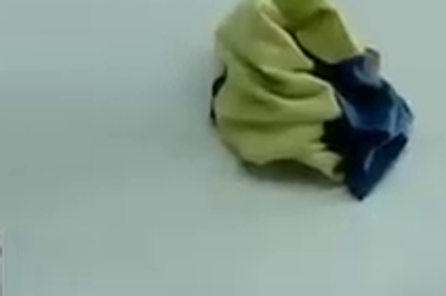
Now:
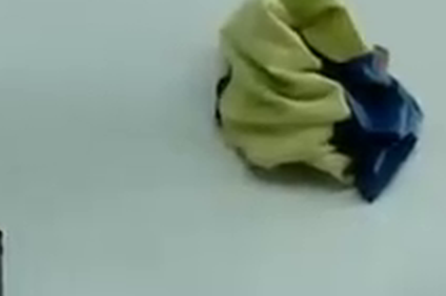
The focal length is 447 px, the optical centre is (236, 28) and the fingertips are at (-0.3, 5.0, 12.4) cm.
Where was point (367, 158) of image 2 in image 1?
[356, 156]
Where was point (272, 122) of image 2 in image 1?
[264, 120]
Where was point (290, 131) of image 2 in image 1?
[282, 128]
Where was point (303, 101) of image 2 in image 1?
[295, 100]
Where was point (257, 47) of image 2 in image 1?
[251, 48]
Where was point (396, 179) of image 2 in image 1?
[386, 177]
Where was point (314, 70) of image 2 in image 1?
[306, 70]
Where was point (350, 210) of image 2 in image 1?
[341, 208]
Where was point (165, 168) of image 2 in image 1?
[160, 165]
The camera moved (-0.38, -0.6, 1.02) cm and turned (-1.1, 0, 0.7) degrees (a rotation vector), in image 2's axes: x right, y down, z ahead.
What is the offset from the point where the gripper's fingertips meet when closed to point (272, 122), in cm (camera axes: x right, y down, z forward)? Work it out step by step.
In image 1: (264, 120)
Lens distortion: too large to triangulate
Estimated depth ≈ 31.9 cm
Right of the camera ≈ 2.6 cm
Down from the camera ≈ 6.9 cm
From the fingertips = (right, down, depth) − fingertips = (2.6, 6.9, 31.9) − (-0.3, 5.0, 12.4) = (2.9, 1.9, 19.5) cm
Between the fingers? no
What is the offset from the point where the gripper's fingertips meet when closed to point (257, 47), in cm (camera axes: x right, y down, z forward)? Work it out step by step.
In image 1: (251, 48)
Lens distortion: small
Without the rotation = (251, 48) rotated by (1.1, 0, -0.7) degrees = (251, 39)
Disparity in y = 39 − 47 = -8 px, too small to triangulate
Estimated depth ≈ 32.3 cm
Right of the camera = (x − centre x) × depth ÷ focal length = (257 − 236) × 32.3 ÷ 447 = 1.5 cm
Down from the camera = (y − centre y) × depth ÷ focal length = (47 − 28) × 32.3 ÷ 447 = 1.4 cm
From the fingertips = (right, down, depth) − fingertips = (1.5, 1.4, 32.3) − (-0.3, 5.0, 12.4) = (1.8, -3.6, 19.9) cm
Between the fingers? no
